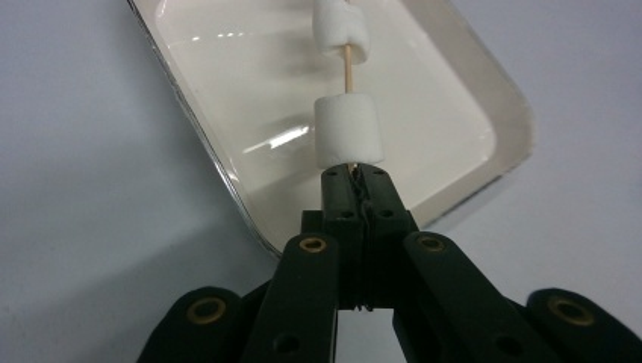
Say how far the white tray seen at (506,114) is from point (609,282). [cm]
9.9
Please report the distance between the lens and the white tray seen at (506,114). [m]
0.167
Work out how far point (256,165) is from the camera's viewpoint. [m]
0.127
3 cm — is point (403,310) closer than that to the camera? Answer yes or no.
No
